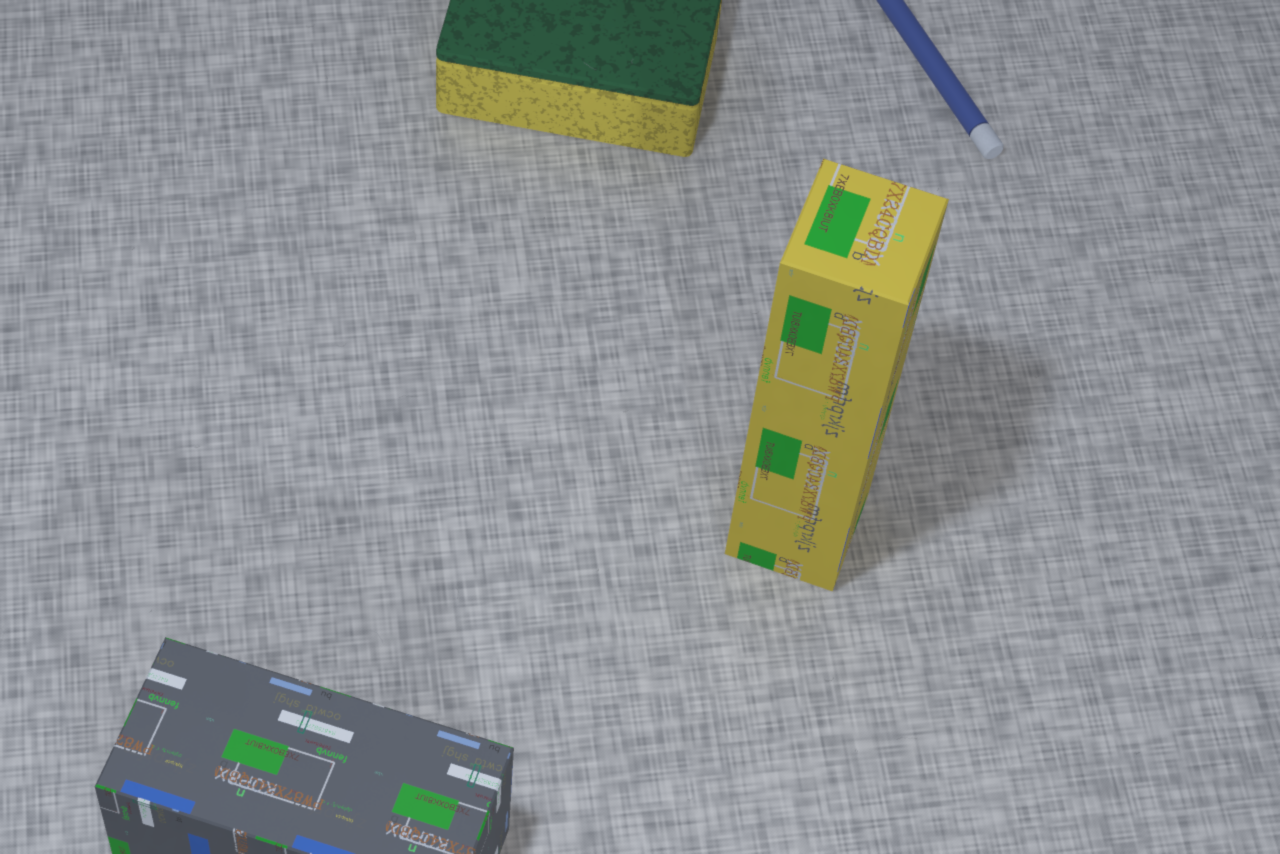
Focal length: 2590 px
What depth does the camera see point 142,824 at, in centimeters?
87.3 centimeters.

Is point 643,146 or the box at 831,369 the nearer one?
The box at 831,369.

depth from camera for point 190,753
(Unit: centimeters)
86.6 centimeters.

